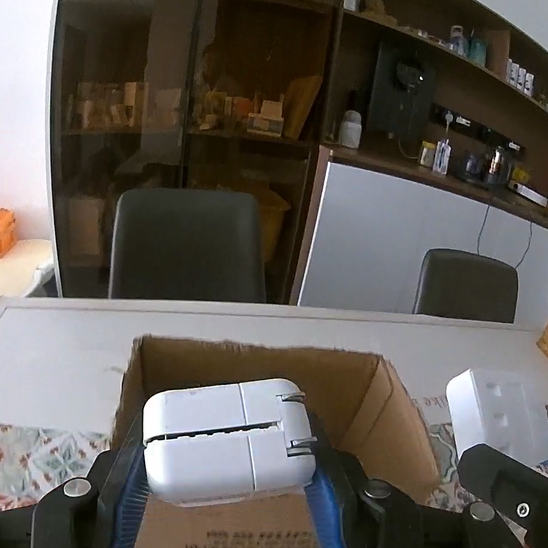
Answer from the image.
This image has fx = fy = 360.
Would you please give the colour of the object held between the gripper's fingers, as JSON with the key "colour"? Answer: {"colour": "white"}
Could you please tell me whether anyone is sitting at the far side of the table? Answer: No, nobody is sitting there.
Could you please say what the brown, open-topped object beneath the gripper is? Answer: A cardboard box.
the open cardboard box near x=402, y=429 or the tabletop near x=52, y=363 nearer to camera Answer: The open cardboard box
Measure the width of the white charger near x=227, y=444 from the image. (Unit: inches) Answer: 1.7 in
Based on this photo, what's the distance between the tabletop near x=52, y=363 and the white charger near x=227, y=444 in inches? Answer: 18.5 in
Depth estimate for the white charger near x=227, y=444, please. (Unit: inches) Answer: 3.4 in
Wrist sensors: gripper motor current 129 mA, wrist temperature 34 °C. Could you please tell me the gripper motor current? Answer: 129 mA.
